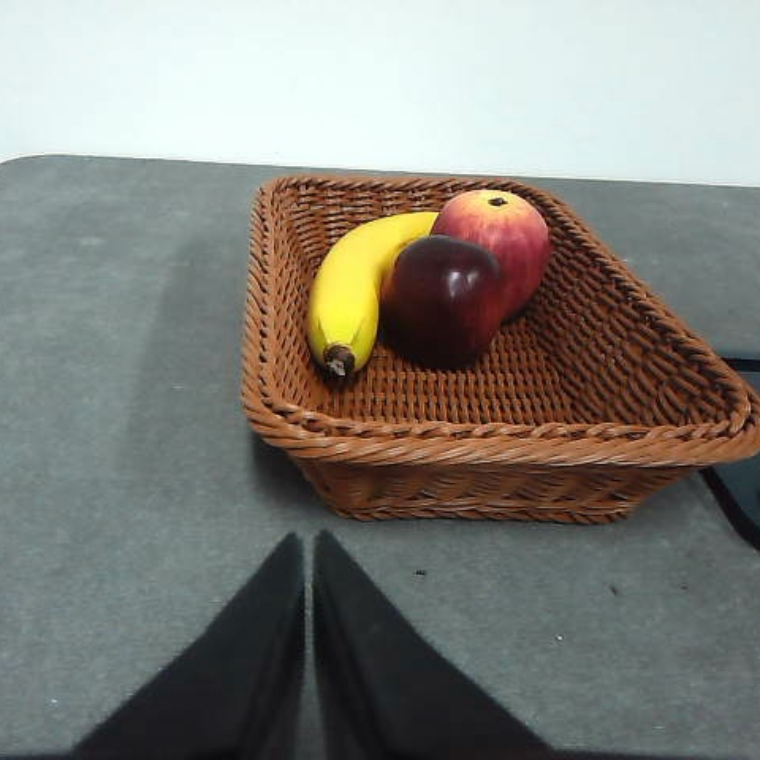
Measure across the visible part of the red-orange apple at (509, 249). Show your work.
True size ≈ 6.7 cm
Edges: (462, 193), (537, 283)
Apparent size = √((537 − 462)² + (283 − 193)²) = 117 px
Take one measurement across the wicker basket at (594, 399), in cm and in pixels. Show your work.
True size ≈ 19.4 cm
Edges: (242, 345), (713, 352)
Apparent size = √((713 − 242)² + (352 − 345)²) = 471 px
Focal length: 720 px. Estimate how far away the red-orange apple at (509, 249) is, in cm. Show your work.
Depth = focal length × true size / apparent size = 720 × 6.7 / 117 = 41.2 cm
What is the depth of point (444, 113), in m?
0.699
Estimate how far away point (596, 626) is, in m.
0.261
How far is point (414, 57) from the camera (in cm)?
67.0
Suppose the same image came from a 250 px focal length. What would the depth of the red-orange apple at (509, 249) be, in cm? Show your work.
Depth = focal length × true size / apparent size = 250 × 6.7 / 117 = 14.3 cm
